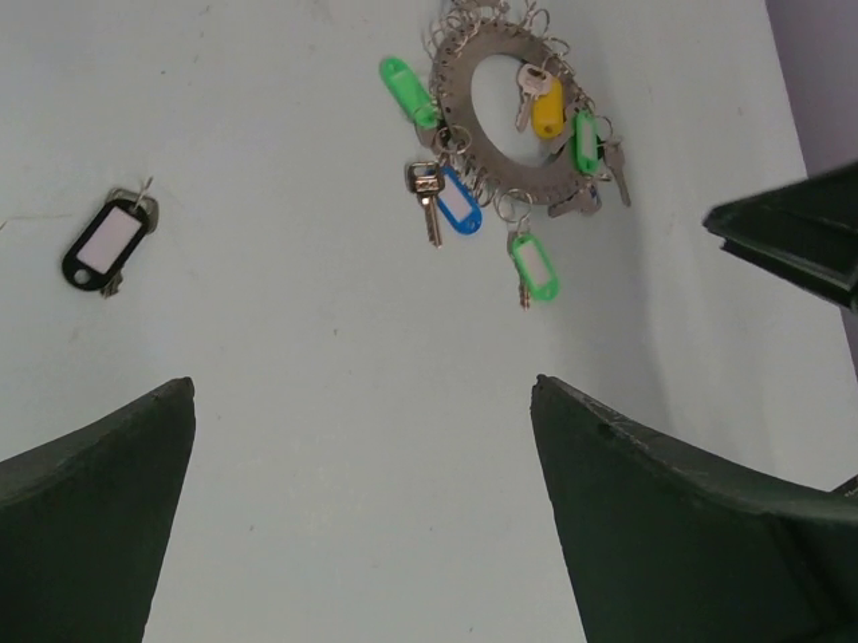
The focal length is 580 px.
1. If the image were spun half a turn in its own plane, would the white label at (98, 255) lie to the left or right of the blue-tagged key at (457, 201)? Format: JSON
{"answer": "right"}
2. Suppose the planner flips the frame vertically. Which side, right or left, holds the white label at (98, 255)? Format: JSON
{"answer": "left"}
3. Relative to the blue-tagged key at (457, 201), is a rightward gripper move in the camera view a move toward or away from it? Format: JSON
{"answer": "toward"}
